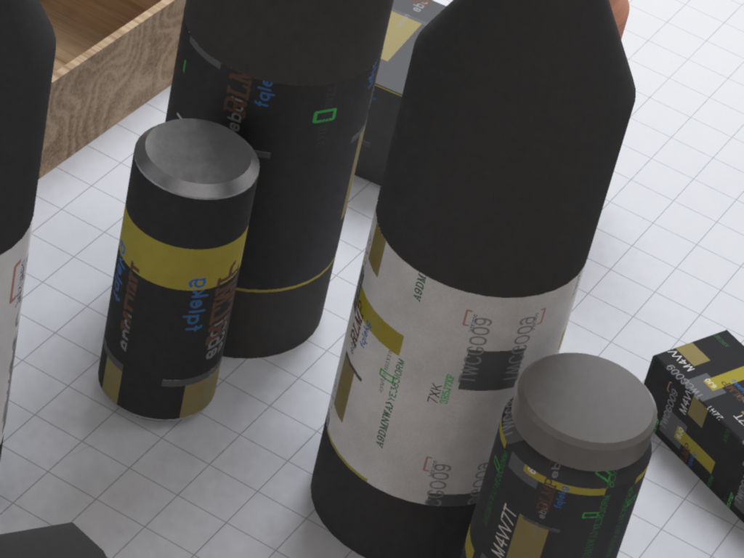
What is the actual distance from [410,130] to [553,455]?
13.6 cm

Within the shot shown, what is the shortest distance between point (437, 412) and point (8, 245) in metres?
0.192

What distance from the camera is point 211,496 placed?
3.800ft

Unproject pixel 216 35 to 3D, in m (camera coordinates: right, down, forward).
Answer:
(-0.066, -0.103, 1.133)

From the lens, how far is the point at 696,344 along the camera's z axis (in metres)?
1.241

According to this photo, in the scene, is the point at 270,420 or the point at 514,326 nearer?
the point at 514,326

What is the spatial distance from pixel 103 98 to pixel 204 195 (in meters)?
0.235

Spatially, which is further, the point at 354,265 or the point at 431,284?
the point at 354,265

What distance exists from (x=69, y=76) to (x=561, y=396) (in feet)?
1.184

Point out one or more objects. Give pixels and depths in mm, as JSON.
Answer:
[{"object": "jar", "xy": [564, 462], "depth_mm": 1020}]

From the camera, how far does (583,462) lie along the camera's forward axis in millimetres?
1018

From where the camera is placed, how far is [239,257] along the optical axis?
1.146 m

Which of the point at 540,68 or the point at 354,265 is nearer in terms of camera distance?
the point at 540,68

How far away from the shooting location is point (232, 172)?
111.5 centimetres

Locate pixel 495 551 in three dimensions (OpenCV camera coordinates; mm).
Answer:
(49, 107, 1059)

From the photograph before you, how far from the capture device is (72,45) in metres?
1.392

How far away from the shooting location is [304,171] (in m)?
1.168

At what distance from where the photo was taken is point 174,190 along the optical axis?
1.105 meters
